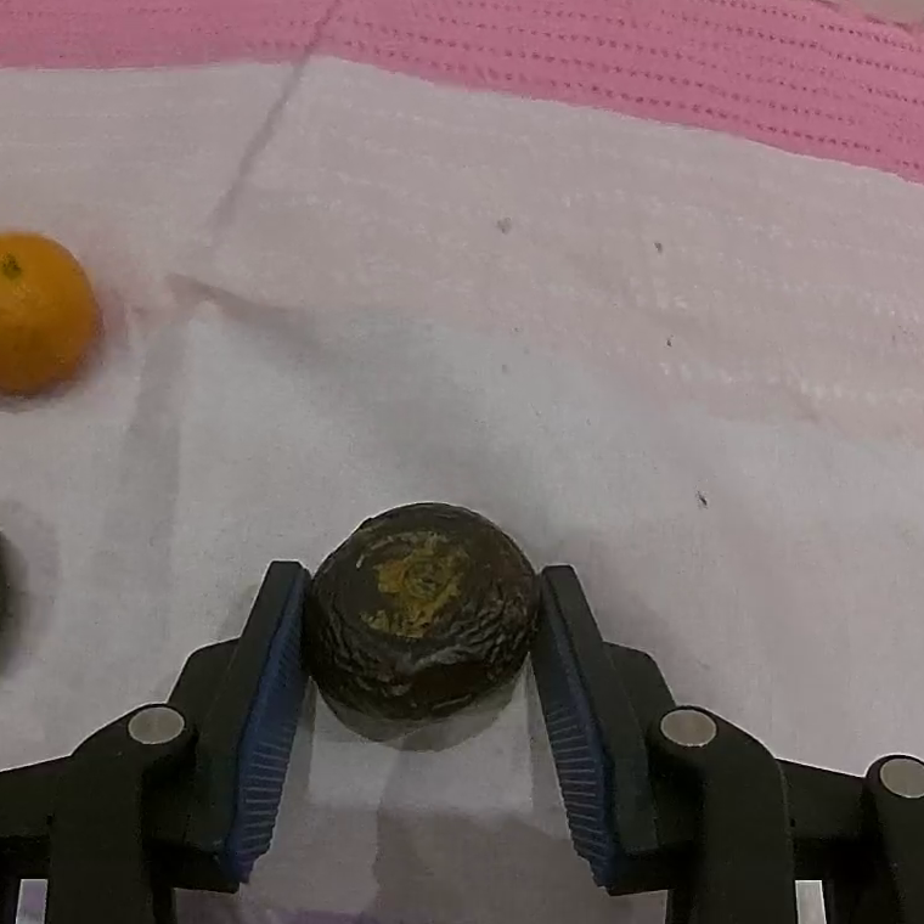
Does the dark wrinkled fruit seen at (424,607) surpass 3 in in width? no
